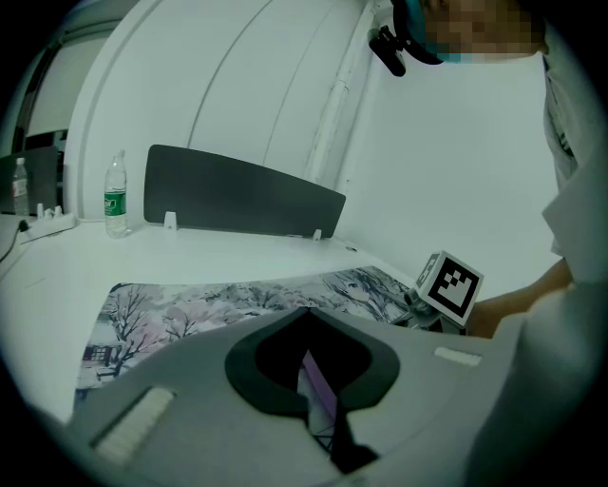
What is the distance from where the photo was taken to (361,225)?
0.842 metres

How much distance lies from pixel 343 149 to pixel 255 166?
1.798 feet

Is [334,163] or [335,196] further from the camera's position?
[334,163]

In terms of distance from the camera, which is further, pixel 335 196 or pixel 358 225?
pixel 358 225

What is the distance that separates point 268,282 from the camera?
30.2 centimetres

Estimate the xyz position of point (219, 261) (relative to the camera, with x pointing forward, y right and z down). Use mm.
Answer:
(314, -209, 51)

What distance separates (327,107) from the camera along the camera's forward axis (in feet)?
1.725

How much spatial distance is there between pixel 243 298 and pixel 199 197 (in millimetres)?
352

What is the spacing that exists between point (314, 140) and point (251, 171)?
37.6cm

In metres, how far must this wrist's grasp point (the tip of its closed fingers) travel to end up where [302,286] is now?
0.225

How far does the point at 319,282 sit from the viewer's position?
0.367 metres

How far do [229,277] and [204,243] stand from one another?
0.572ft

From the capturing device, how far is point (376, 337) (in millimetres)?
62

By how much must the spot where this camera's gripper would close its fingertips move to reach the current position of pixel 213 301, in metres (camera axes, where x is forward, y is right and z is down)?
(0.094, -0.163, 0.050)

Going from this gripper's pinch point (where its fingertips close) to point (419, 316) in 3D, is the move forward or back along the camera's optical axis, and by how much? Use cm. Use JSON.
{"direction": "forward", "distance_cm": 3.2}

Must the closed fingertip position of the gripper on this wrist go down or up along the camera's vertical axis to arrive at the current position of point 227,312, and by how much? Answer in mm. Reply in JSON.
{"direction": "down", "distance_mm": 62}

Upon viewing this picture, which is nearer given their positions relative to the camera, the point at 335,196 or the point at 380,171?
the point at 335,196

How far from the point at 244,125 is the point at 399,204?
0.816 m

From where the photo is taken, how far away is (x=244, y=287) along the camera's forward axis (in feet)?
0.862

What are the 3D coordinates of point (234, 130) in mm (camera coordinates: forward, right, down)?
(434, -275, -418)

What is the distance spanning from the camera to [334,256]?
0.577 meters

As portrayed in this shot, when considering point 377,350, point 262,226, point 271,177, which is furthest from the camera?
point 262,226

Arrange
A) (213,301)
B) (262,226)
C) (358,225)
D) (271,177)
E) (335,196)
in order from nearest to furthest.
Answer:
(213,301)
(271,177)
(262,226)
(335,196)
(358,225)

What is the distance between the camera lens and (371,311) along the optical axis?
0.301 meters

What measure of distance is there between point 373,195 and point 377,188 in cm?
4.5

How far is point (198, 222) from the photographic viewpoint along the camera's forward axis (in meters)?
0.404

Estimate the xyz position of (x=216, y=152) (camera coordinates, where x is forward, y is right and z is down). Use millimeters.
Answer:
(435, -337, -327)
